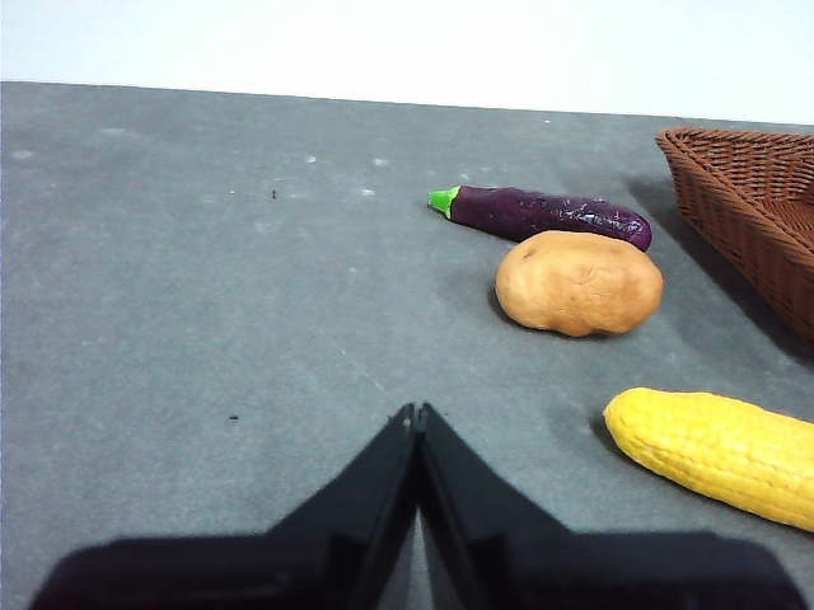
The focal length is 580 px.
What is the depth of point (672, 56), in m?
0.735
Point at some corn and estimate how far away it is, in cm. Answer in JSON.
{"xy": [719, 453], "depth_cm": 23.7}
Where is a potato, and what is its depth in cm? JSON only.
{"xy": [579, 284], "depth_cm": 31.8}
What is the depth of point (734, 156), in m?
0.520
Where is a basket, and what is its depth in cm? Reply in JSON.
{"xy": [753, 216], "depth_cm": 37.3}
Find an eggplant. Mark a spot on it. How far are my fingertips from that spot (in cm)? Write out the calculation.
Where the fingertips would meet: pixel (416, 422), depth ~ 13.3 cm
Eggplant: pixel (541, 214), depth ~ 42.1 cm
Ahead = object depth - fingertip depth = 42.1 - 13.3 = 28.8 cm
Right of the fingertips ~ 9.1 cm
Down from the fingertips ~ -9.4 cm
Total distance = sqrt(ahead**2 + right**2 + down**2) = sqrt(28.8**2 + 9.1**2 + (-9.4)**2) = 31.6 cm
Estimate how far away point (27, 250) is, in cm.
36.7
